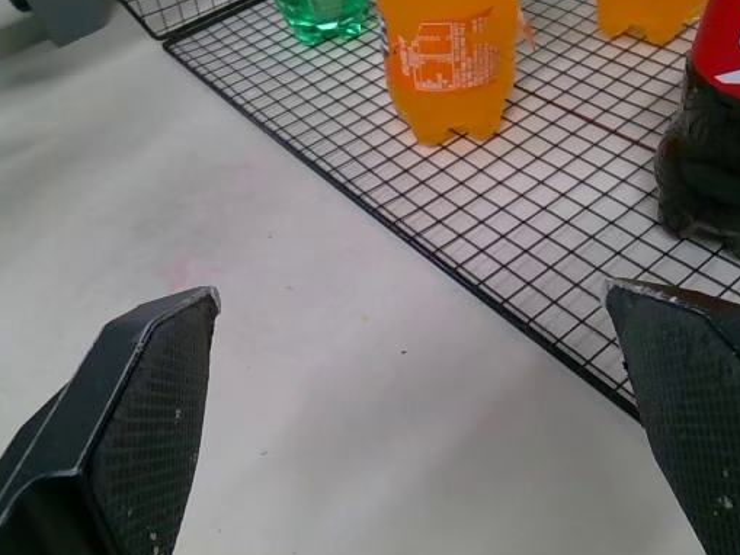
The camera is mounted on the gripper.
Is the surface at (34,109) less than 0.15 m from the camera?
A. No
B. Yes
A
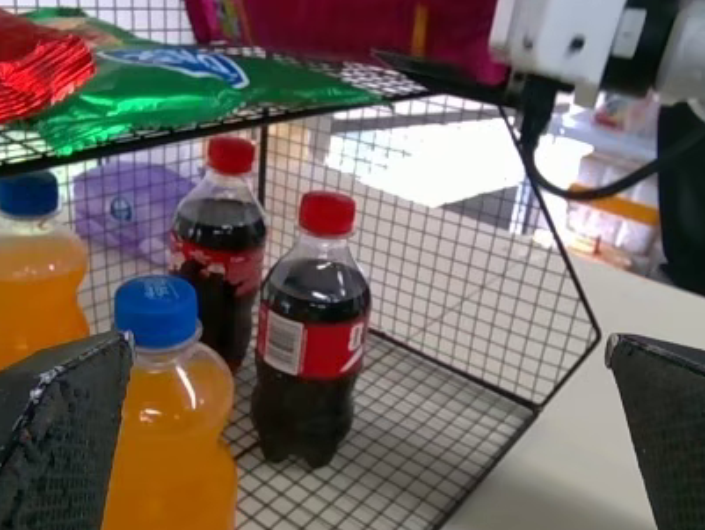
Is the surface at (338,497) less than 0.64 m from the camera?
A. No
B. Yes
B
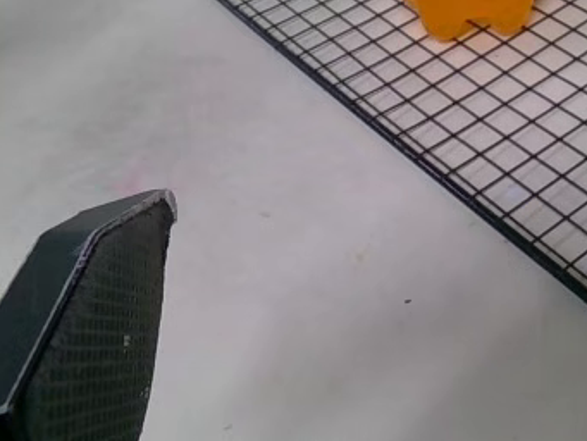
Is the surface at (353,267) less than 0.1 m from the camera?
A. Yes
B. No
B
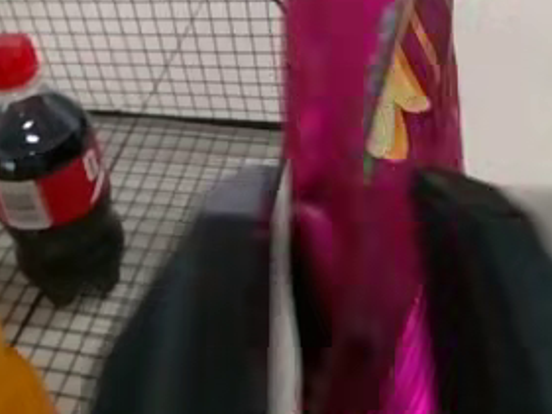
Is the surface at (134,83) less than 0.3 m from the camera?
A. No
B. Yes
A
